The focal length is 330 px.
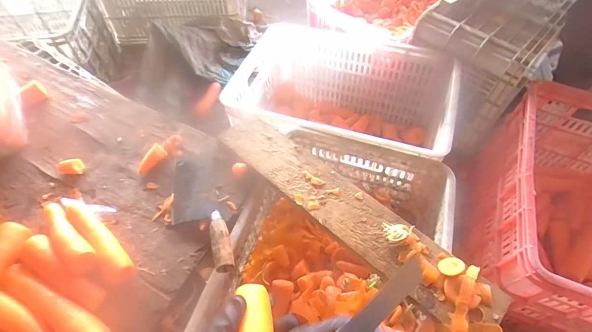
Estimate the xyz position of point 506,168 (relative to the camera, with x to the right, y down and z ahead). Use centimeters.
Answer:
(47.5, 0.7, 74.2)

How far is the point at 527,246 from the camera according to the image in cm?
54.2

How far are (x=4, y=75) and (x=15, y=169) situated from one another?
18.1 cm

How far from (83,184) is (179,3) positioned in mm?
906

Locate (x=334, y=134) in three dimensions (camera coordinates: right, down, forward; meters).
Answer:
(0.079, -0.067, 0.684)

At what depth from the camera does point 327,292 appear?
574 mm

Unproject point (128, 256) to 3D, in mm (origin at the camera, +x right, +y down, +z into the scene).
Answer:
(-259, 140, 510)

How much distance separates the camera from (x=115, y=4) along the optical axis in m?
1.196

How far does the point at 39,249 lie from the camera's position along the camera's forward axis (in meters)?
0.496

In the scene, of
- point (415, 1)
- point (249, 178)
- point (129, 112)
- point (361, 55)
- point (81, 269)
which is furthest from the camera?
point (415, 1)

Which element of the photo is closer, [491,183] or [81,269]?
[81,269]

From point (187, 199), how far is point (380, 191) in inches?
16.90

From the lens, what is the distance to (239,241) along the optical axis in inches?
23.03

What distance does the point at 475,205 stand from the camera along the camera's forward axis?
2.736 ft

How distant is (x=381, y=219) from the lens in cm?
55.6

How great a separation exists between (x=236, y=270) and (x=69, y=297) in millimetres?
252

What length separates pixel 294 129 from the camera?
2.310 ft

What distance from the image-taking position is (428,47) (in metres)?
0.842

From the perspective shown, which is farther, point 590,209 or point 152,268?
point 590,209

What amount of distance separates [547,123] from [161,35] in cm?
115.4

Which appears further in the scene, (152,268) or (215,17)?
(215,17)

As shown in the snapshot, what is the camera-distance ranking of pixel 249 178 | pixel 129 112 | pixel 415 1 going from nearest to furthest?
1. pixel 249 178
2. pixel 129 112
3. pixel 415 1

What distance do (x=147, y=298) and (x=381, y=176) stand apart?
0.504 metres
